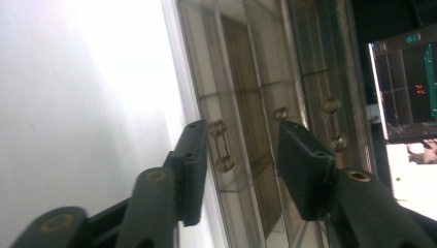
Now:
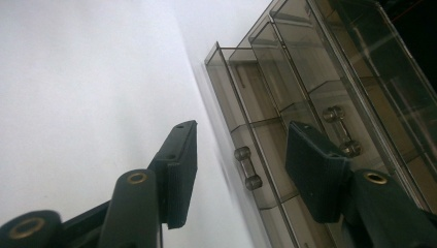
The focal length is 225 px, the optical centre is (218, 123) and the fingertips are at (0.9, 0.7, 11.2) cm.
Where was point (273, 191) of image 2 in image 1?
[243, 174]
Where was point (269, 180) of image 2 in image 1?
[242, 161]
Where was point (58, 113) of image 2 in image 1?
out of view
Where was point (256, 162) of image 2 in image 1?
[231, 140]
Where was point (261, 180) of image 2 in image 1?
[233, 161]
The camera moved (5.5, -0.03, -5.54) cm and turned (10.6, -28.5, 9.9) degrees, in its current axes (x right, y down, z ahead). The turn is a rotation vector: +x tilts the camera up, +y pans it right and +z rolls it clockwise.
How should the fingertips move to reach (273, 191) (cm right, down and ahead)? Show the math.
In image 1: (243, 174)
Lens distortion: small
Corrected for the turn = (243, 174) rotated by (-10.6, 28.5, -9.9) degrees = (398, 220)
Disparity in x = 398 − 273 = 125 px
Pixels from centre = 398 − 218 = 180 px
Depth = (focal length × move right − pixels from centre × move ahead) / disparity = (225 × 5.5 − 180 × (-5.54)) / 125 = (1237.5 − (-997.2)) / 125 = 2234.7 / 125 = 17.9 cm
Right of the camera = (x − centre x) × depth / focal length = (273 − 218) × 17.9 / 225 = 4.4 cm
Down from the camera = (y − centre y) × depth / focal length = (191 − 123) × 17.9 / 225 = 5.4 cm
Offset = (right, down, depth) − fingertips = (4.4, 5.4, 17.9) − (0.9, 0.7, 11.2) = (3.5, 4.7, 6.7) cm
Would closing now pinch that exact spot? no
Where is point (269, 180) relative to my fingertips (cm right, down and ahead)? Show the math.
In image 1: (242, 161)
Lens distortion: small
Corrected for the turn = (242, 161) rotated by (-10.6, 28.5, -9.9) degrees = (392, 203)
Disparity in x = 392 − 269 = 123 px
Pixels from centre = 392 − 218 = 174 px
Depth = (focal length × move right − pixels from centre × move ahead) / disparity = (225 × 5.5 − 174 × (-5.54)) / 123 = (1237.5 − (-963.96)) / 123 = 2201.46 / 123 = 17.9 cm
Right of the camera = (x − centre x) × depth / focal length = (269 − 218) × 17.9 / 225 = 4.1 cm
Down from the camera = (y − centre y) × depth / focal length = (180 − 123) × 17.9 / 225 = 4.5 cm
Offset = (right, down, depth) − fingertips = (4.1, 4.5, 17.9) − (0.9, 0.7, 11.2) = (3.2, 3.8, 6.7) cm
Would closing now pinch that exact spot? no
